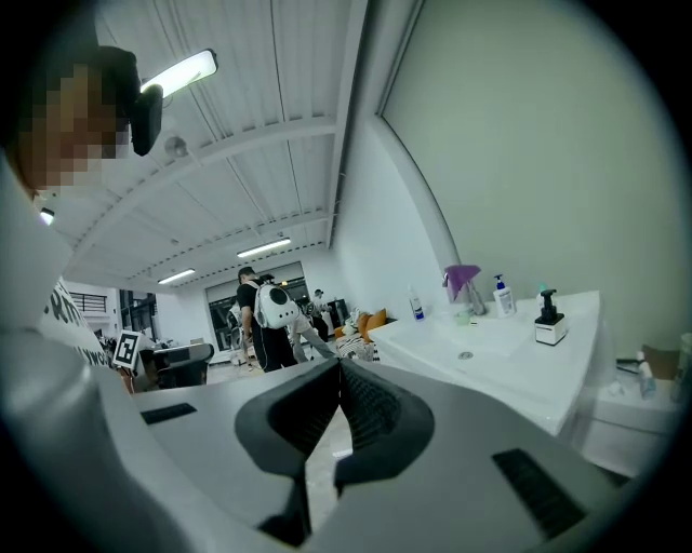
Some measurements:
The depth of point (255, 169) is 167.4 cm.
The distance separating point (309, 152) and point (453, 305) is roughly 222.2 cm.
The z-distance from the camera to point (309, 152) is 171.9 cm.
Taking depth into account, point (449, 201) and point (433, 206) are 12.3 cm apart.
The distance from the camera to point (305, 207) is 290.9 cm.
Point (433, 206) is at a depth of 98.1 cm.
